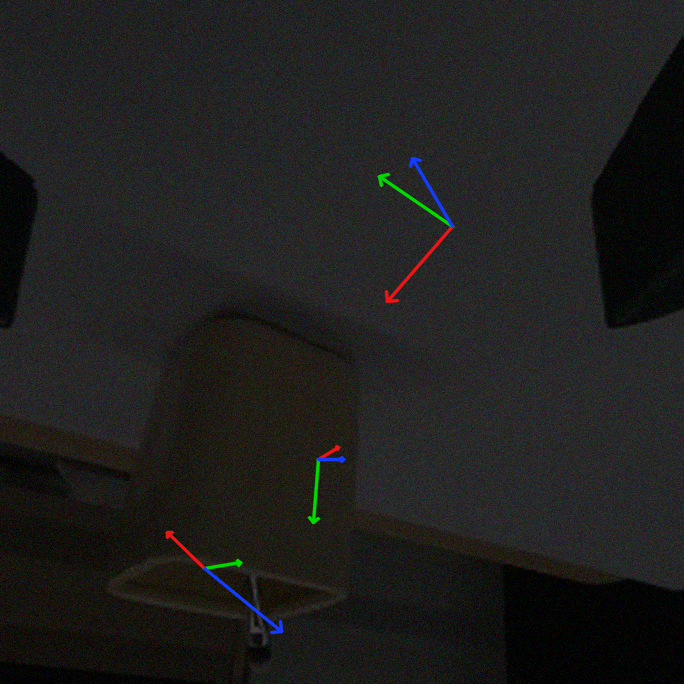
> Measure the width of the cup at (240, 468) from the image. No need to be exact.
9 cm or so.
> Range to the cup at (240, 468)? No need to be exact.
I'd say 23 cm.
